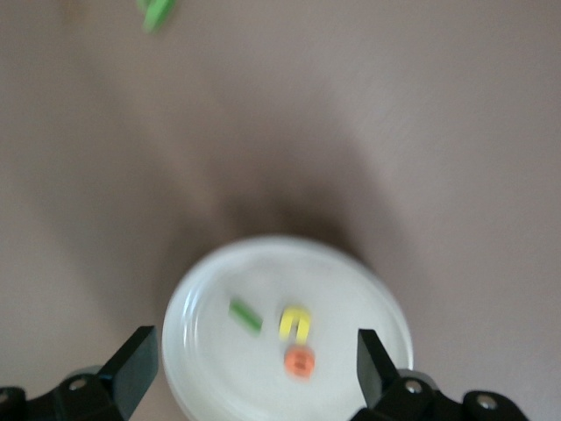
How far is the beige plate at (368,298) beyond where the jaws currently end, along the gripper axis?
A. 204 mm
B. 22 mm
C. 97 mm
D. 46 mm
C
how far sideways is the beige plate at (368,298) from the tool tip
A. 78 mm left
B. 78 mm right
B
